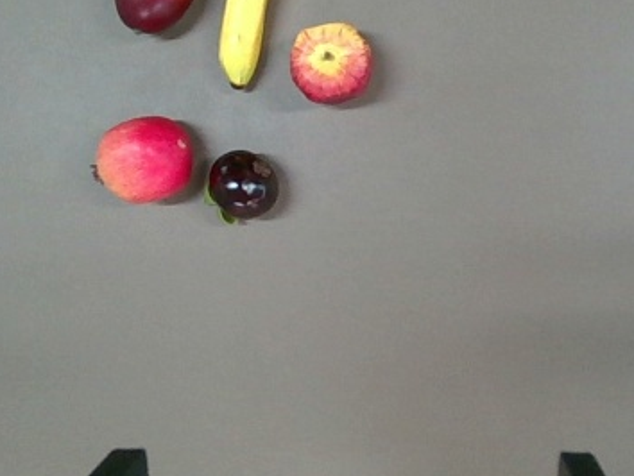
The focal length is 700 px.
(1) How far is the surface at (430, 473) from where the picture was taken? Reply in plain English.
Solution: The depth is 0.657 m.
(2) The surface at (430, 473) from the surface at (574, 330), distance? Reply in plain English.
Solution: That's roughly 0.193 m.
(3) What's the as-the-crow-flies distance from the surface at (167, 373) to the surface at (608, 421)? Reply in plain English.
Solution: The distance is about 0.419 m.
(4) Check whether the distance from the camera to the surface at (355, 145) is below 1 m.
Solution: yes
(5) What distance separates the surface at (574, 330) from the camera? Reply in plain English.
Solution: Maybe 0.622 m.
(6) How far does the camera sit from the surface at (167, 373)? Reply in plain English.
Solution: I'd estimate 0.683 m.
